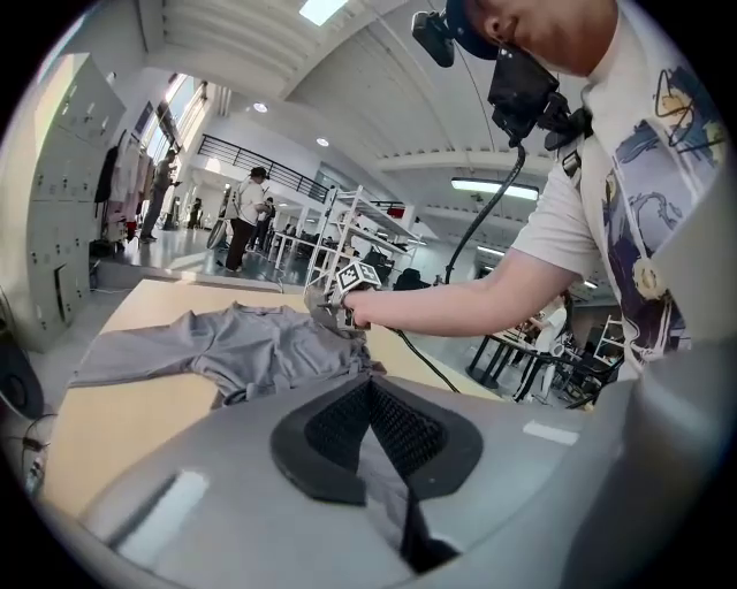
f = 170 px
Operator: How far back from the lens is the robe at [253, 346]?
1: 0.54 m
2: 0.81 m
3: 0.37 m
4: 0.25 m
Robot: 3
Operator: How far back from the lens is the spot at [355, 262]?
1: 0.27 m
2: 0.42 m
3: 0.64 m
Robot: 2
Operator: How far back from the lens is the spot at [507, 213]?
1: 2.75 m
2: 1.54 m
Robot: 1
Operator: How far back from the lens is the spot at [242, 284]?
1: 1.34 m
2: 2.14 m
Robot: 2
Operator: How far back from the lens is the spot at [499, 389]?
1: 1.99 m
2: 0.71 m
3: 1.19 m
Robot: 1
